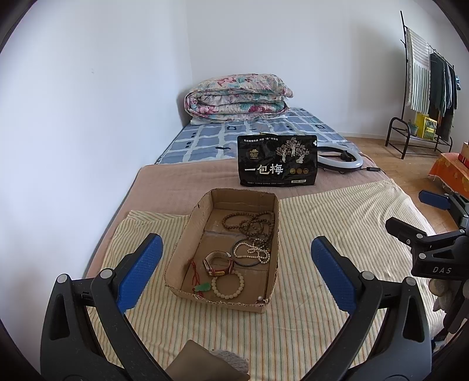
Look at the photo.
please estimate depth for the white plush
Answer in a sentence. I can't spot any white plush.
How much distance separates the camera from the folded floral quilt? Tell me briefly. 44.1 inches from the camera.
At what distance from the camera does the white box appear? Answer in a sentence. I don't see any white box in this image.
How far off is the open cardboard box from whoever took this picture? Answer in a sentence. The depth is 11.3 inches.
